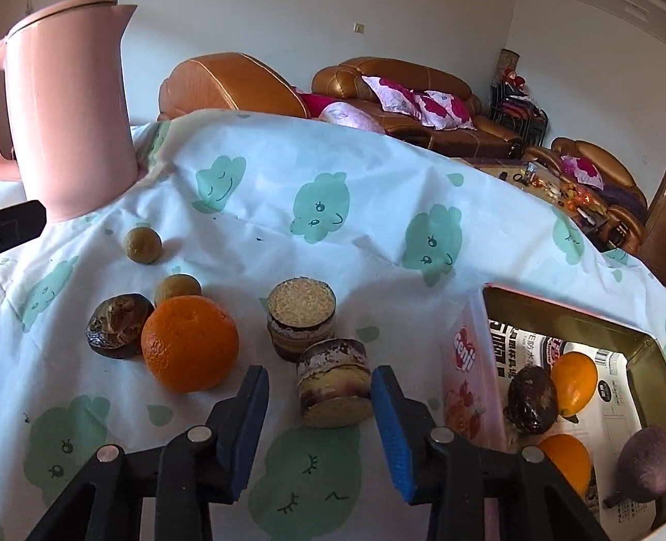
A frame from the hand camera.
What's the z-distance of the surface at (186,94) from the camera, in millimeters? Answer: approx. 1141 mm
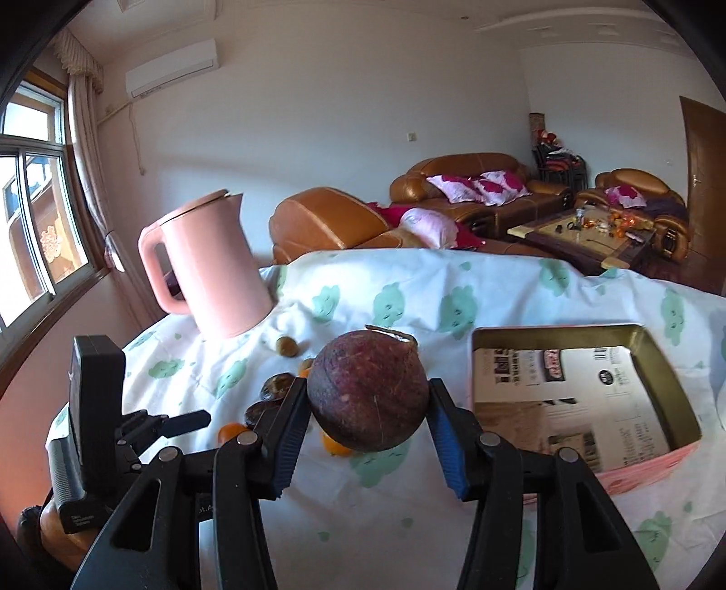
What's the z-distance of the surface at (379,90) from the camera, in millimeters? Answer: approx. 2080 mm
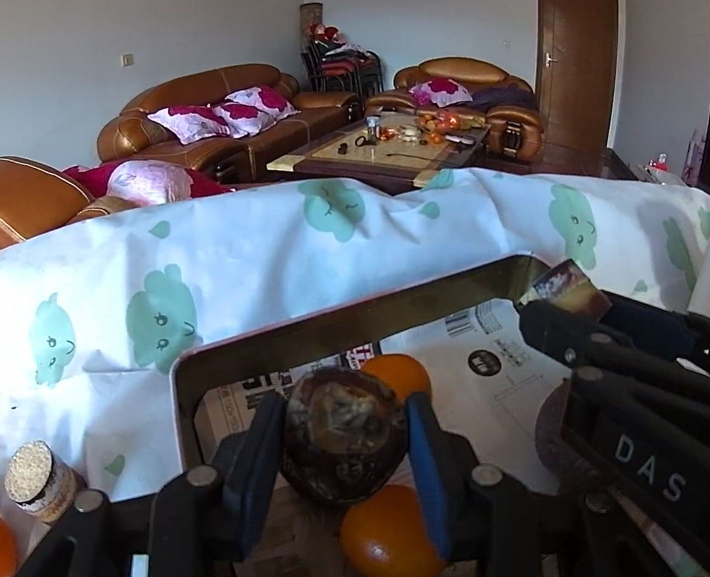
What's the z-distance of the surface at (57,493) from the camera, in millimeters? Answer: approx. 111 mm
